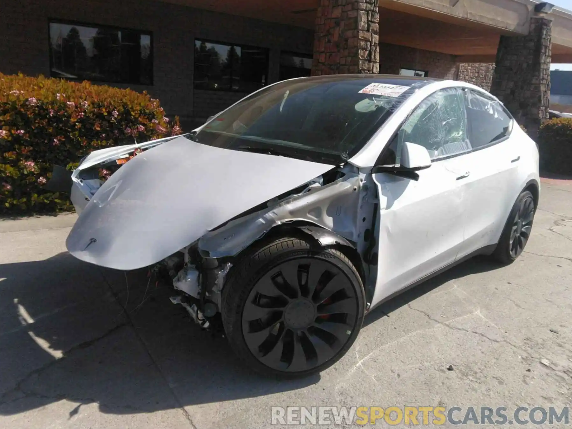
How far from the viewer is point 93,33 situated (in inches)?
401

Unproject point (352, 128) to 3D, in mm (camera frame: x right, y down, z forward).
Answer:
(452, -578, 3227)

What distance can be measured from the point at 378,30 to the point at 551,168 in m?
5.94

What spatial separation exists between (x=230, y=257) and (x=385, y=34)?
44.3 ft

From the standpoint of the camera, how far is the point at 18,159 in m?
5.23

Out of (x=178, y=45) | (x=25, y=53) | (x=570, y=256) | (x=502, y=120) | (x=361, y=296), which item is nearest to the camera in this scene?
(x=361, y=296)

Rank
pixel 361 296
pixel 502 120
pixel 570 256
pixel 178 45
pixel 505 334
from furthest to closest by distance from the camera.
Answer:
pixel 178 45, pixel 570 256, pixel 502 120, pixel 505 334, pixel 361 296

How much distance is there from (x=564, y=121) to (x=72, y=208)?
11.4m

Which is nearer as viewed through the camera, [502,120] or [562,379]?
[562,379]

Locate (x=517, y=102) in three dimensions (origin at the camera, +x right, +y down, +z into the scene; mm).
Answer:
(6612, -3207, 13705)

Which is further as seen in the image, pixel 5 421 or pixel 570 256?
pixel 570 256

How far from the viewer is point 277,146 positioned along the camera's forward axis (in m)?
3.22

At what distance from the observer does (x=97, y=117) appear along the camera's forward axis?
221 inches

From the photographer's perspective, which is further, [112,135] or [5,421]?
[112,135]

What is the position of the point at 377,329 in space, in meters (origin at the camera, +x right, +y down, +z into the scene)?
(0.66, 0.83, 3.46)

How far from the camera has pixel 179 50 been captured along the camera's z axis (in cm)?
1133

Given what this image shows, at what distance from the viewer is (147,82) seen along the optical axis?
36.3 ft

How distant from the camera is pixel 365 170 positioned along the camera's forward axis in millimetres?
2945

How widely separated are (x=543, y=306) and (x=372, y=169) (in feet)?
7.33

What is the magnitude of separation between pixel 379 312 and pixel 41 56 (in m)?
9.06

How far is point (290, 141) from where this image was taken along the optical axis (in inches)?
130

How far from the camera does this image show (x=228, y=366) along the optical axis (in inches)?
114

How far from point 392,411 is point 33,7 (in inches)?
397
